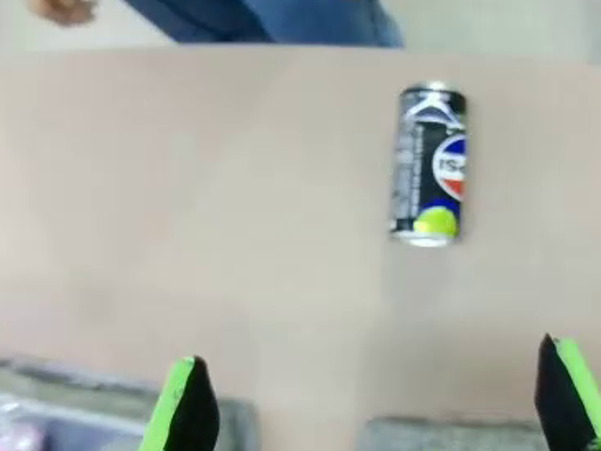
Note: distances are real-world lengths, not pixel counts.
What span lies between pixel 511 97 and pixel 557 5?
3.523ft

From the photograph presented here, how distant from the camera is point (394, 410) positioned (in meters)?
0.437

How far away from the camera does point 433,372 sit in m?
0.433

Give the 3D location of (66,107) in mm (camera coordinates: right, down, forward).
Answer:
(-233, -115, 557)

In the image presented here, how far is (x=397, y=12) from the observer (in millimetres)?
1409

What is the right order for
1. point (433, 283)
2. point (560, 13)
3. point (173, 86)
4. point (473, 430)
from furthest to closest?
point (560, 13), point (173, 86), point (433, 283), point (473, 430)

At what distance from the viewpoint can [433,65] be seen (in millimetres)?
465

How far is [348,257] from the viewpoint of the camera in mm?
462

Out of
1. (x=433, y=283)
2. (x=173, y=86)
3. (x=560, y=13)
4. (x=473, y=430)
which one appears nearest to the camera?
(x=473, y=430)

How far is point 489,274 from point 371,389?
126mm

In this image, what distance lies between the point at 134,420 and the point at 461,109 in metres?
0.318

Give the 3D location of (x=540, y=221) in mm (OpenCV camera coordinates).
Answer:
(181, -3, 427)

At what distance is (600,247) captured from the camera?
412 millimetres

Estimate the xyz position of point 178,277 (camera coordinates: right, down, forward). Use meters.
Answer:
(-0.103, 0.043, 0.499)

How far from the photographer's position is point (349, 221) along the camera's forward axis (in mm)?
466

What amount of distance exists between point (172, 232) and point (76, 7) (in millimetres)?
327

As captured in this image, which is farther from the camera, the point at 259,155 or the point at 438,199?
the point at 259,155

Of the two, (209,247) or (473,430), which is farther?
(209,247)

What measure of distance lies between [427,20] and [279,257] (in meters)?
1.101

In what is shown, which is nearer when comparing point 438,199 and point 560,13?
point 438,199

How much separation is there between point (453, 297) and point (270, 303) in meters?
0.143

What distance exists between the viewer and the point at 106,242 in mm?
523

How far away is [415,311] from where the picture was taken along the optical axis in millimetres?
443
